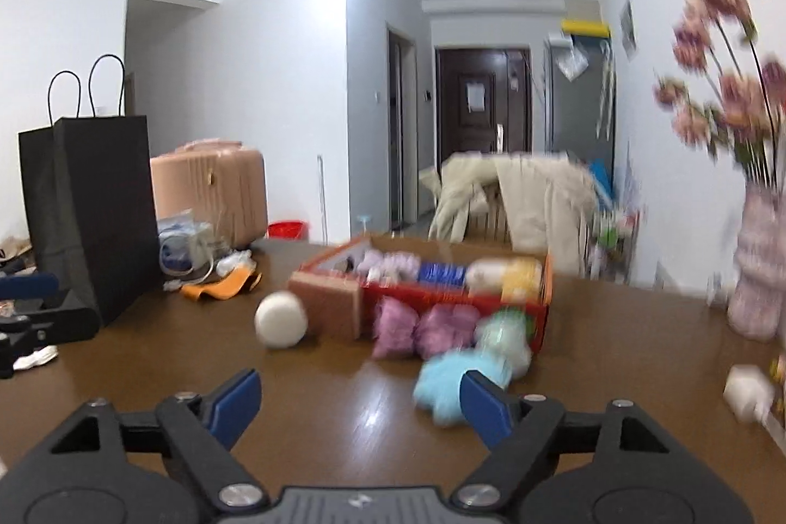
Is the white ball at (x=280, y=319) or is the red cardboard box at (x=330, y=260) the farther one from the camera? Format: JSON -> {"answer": "red cardboard box"}
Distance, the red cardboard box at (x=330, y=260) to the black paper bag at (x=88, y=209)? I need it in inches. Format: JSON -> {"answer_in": 15}
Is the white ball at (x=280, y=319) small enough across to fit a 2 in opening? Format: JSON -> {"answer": false}
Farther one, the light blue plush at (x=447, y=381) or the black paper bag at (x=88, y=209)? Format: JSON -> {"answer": "black paper bag"}
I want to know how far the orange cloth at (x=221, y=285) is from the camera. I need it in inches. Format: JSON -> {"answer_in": 26}
